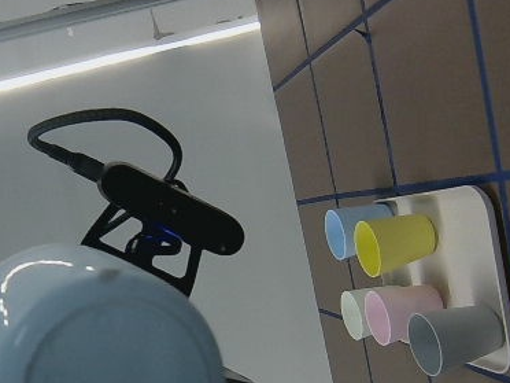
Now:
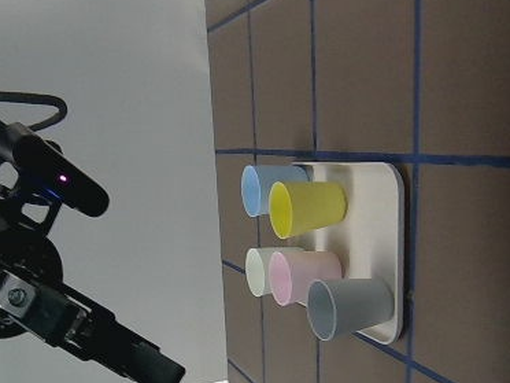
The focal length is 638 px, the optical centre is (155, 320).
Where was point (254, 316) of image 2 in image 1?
[359, 363]
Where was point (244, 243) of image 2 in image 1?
[337, 288]
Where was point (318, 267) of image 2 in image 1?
[416, 301]
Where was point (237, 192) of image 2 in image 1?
[322, 238]
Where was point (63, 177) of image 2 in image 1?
moved
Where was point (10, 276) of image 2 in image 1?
moved
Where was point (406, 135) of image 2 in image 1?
[486, 154]
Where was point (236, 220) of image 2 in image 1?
[325, 266]
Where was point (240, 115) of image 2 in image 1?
[317, 164]
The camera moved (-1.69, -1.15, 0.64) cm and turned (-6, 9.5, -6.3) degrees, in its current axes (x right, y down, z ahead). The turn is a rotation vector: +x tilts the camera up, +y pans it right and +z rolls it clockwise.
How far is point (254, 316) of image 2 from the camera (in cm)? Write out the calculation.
In image 1: (359, 363)
Lens distortion: small
Without the rotation = (359, 363) rotated by (6, -9.5, 6.3) degrees = (245, 311)
Parallax in x = 245 - 254 = -9 px, too small to triangulate
Estimated depth: about 127.4 cm
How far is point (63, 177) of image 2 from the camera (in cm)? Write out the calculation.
In image 1: it moved, so can't triangulate
Estimated depth: about 40.5 cm
